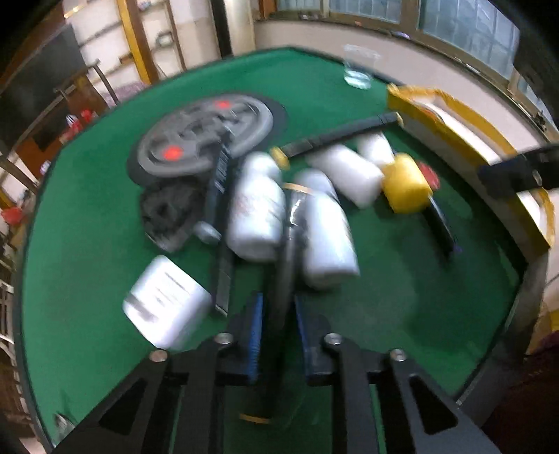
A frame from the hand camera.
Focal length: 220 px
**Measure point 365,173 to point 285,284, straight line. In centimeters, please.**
~10 centimeters

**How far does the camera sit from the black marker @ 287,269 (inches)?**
Roughly 5 inches.

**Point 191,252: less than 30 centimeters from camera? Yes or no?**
yes

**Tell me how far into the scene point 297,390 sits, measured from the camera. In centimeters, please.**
11 centimeters from the camera.

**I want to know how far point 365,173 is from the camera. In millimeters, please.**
Looks like 143 millimeters.

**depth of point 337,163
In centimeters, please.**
Looks like 15 centimeters.

